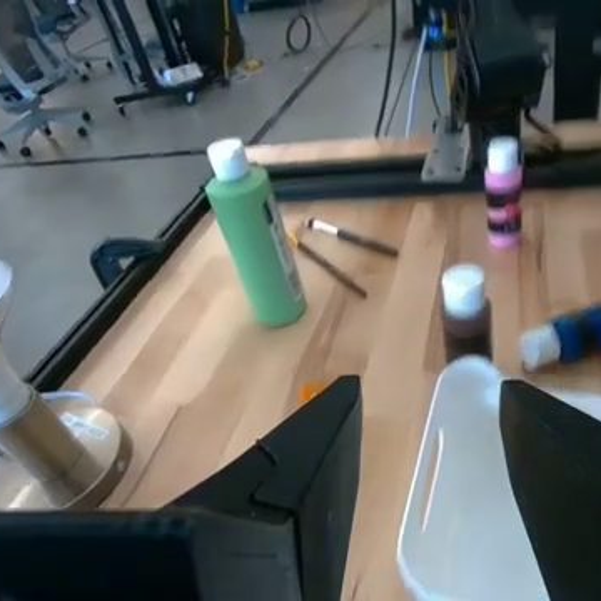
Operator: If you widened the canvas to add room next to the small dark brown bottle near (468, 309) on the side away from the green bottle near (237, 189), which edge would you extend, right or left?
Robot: right
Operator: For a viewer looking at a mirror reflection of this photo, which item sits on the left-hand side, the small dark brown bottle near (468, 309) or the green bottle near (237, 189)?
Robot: the small dark brown bottle
